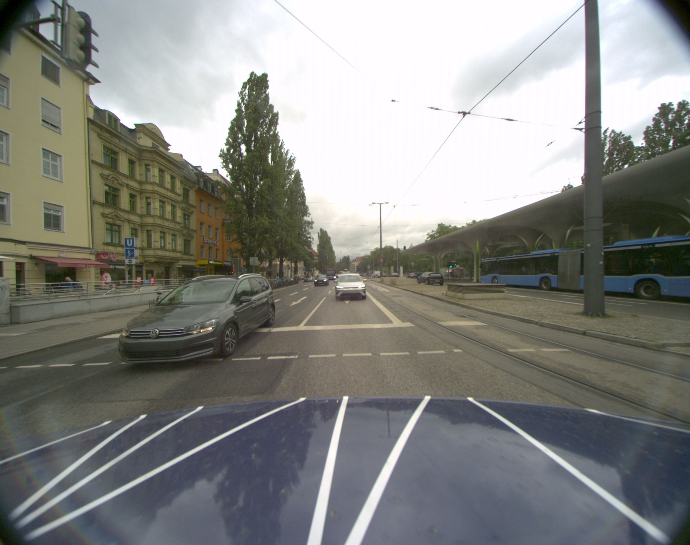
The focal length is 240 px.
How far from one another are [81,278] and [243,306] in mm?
22480

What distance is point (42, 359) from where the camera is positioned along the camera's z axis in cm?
556

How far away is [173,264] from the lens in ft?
92.7

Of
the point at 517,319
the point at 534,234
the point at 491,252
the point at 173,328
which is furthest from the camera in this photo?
the point at 491,252

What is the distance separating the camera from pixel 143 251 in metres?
24.3

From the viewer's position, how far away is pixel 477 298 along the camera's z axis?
11.4m

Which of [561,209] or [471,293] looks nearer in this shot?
[471,293]

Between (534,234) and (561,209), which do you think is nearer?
(561,209)

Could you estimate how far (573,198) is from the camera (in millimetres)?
15456

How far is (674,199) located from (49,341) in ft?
96.7

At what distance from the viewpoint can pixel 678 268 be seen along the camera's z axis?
11.0 m

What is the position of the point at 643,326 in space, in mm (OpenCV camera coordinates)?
(7696, 1334, 6279)

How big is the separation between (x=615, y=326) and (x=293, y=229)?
159 feet

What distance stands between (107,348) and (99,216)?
827 inches

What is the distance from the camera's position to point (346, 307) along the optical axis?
11677mm

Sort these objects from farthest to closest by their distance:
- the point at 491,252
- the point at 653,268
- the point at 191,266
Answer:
the point at 491,252 → the point at 191,266 → the point at 653,268

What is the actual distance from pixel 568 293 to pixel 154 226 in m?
36.3

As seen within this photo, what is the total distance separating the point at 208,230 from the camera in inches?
1416

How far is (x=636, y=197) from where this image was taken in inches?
595

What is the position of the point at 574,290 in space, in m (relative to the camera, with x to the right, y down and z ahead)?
(14.76, 1.00, 15.72)

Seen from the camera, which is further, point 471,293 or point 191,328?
point 471,293

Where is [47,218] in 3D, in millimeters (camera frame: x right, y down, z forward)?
(-20788, -3974, 16839)

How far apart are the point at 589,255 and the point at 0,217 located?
1143 inches
